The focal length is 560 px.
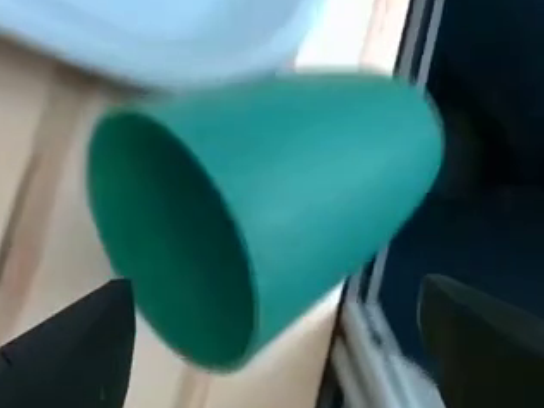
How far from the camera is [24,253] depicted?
172mm

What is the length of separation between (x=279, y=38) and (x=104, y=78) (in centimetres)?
6.4

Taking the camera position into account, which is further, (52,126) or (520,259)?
(520,259)

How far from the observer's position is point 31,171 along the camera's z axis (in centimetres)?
17.2

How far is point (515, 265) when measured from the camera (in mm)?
558

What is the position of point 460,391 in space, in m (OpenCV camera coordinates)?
(0.031, 0.031, 0.094)

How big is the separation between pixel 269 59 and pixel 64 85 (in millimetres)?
71

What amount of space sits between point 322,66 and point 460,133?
438 mm

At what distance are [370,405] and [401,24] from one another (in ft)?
0.55

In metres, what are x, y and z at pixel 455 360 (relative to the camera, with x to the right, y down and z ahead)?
(0.030, 0.026, 0.095)

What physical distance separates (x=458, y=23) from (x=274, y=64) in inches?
17.30

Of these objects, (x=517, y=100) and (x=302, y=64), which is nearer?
(x=302, y=64)

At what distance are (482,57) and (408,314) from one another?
0.42 meters

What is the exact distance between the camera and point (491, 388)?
0.280ft

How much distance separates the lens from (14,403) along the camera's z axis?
58 mm

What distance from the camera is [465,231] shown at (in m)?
0.57

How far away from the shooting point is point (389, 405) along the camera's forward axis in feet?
0.69

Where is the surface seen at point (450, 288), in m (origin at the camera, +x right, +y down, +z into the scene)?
(0.031, 0.015, 0.101)

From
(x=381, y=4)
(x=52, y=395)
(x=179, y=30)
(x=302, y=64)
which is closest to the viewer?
(x=52, y=395)

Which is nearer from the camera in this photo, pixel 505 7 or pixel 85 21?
pixel 85 21

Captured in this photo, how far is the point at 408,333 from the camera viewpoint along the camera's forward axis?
0.789ft

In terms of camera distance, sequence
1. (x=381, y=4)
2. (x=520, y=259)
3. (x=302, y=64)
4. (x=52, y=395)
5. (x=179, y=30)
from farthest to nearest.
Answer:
1. (x=520, y=259)
2. (x=381, y=4)
3. (x=302, y=64)
4. (x=179, y=30)
5. (x=52, y=395)

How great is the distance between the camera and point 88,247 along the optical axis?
185 millimetres
